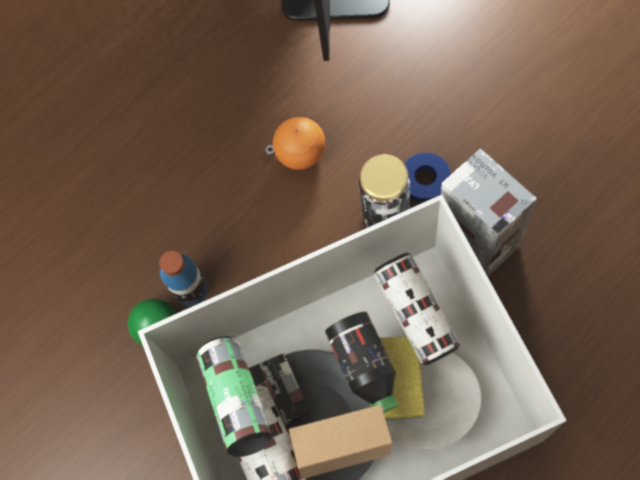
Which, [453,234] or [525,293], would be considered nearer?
[453,234]

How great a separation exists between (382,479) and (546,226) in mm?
414

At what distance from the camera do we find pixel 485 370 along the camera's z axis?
45.44 inches

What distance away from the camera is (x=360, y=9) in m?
1.360

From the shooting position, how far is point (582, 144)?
4.129ft

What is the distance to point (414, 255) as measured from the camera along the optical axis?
1.215 meters

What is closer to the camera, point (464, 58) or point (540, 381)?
point (540, 381)

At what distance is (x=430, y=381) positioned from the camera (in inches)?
45.10

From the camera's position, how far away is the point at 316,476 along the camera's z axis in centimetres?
111.6

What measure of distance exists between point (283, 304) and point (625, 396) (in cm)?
45.8

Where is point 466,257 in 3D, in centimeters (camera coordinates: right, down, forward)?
(17.8, 2.1, 106.2)

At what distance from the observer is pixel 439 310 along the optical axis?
1072mm

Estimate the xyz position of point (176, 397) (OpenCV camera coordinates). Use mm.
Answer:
(-175, 192, 1070)

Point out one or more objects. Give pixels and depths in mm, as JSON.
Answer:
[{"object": "bottle", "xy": [363, 360], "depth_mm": 1039}, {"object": "can", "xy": [416, 308], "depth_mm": 1061}]

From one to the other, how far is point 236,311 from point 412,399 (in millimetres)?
246

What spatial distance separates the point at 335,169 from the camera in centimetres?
127.9

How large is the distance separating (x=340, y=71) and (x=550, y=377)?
0.547 meters

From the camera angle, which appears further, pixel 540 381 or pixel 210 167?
pixel 210 167
